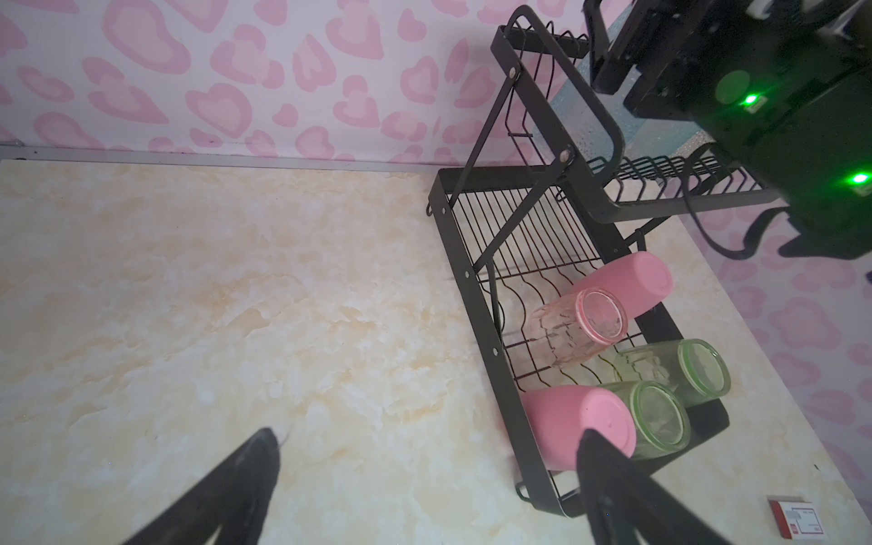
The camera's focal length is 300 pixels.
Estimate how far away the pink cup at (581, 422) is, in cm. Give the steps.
Real size ≈ 8.9 cm
Endpoints: (534, 434), (629, 411)
Apparent size = sqrt((629 - 534)^2 + (434 - 411)^2) = 98 px
Distance from the camera = focal length * real size / apparent size = 300 * 8.9 / 98 = 27.2 cm
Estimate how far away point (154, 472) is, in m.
0.274
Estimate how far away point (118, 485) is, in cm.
26.5
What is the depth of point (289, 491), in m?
0.294
